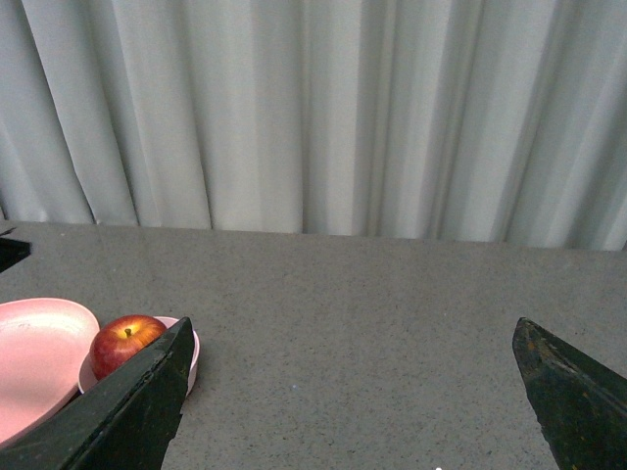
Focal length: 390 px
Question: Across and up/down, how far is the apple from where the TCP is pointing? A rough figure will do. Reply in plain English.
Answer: Roughly 7 inches to the left and 8 inches down.

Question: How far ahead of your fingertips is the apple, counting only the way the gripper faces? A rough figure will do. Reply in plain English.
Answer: Roughly 8 inches ahead of the tips.

